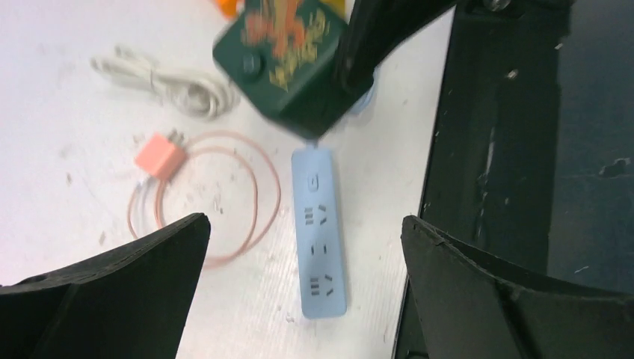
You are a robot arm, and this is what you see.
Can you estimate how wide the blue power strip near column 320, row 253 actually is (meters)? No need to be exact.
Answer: 0.05 meters
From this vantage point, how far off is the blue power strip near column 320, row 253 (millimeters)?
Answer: 325 millimeters
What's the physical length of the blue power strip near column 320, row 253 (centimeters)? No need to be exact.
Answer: 17 centimeters
